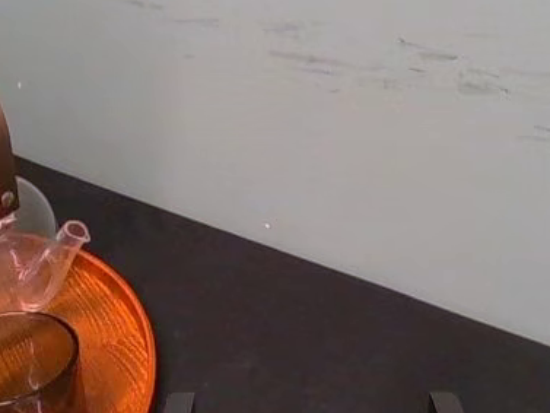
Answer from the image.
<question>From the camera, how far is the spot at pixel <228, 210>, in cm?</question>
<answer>51.9</answer>
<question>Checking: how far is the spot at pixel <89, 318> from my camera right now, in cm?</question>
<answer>38.7</answer>
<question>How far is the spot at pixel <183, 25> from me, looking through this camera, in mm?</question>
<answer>476</answer>
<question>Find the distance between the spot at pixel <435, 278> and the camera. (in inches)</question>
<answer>17.2</answer>
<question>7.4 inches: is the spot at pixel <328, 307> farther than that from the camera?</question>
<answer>Yep.</answer>
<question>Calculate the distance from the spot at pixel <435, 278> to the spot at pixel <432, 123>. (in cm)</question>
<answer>12.0</answer>
